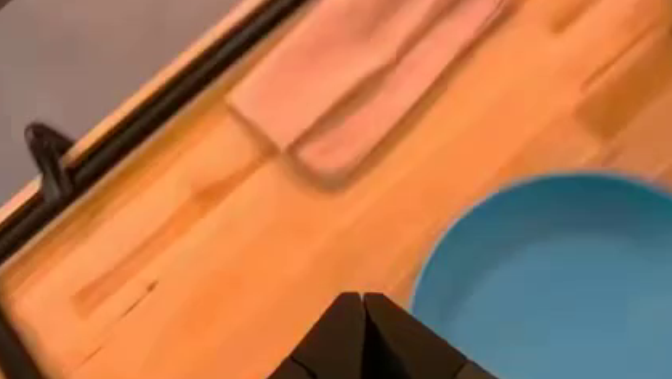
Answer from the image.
(1) Which is the more faraway one, the spot at [613, 252] or the spot at [209, 111]? Answer in a sentence.
Solution: The more distant is the spot at [209, 111].
(2) Depth reading at the spot at [560, 114]? Answer in a sentence.
Solution: It's roughly 17.3 inches from the lens.
(3) Give me the range from the camera to the spot at [113, 265]. Tell me briefly.
Solution: Maybe 17.6 inches.
(4) Could you work out the distance between the spot at [307, 100] and the spot at [361, 60]? Tell me briefly.
Solution: Straight line: 2.4 inches.
(5) Does the gap between the lens and the spot at [361, 60] exceed 8 inches?
Solution: yes
(6) Guess how far the spot at [307, 100] is from the lens. Answer in a sentence.
Solution: It's 17.8 inches away.
